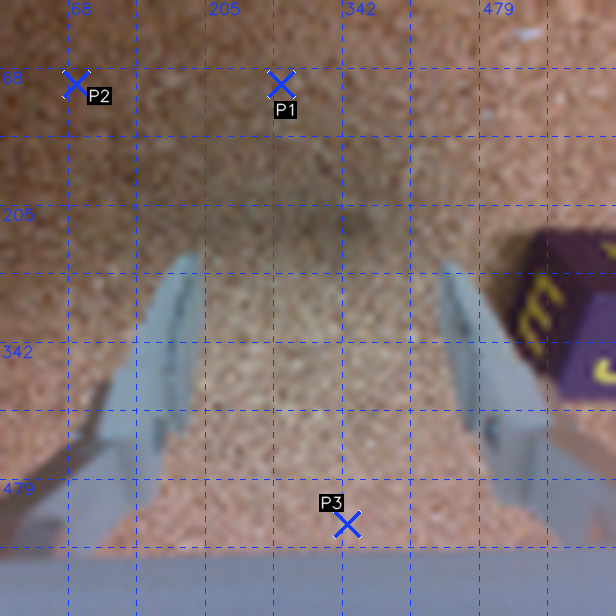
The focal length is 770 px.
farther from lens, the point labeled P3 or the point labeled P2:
the point labeled P3
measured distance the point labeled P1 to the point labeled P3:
171 millimetres
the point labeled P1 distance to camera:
190 millimetres
